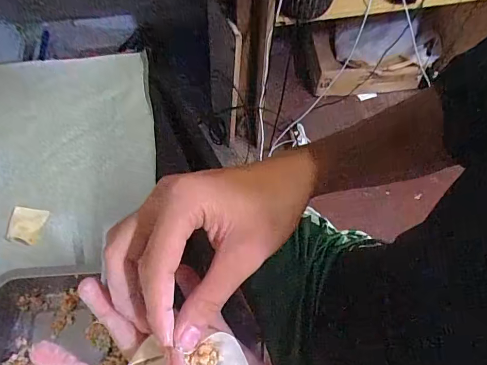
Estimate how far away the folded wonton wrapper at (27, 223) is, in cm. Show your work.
Edge pixels: (9, 218), (44, 227)
Real size ≈ 4.7 cm
Apparent size = sqrt((44 - 9)^2 + (227 - 218)^2) = 36 px
Focal length ≈ 380 px
Depth = focal length * real size / apparent size = 380 * 4.7 / 36 = 49.6 cm
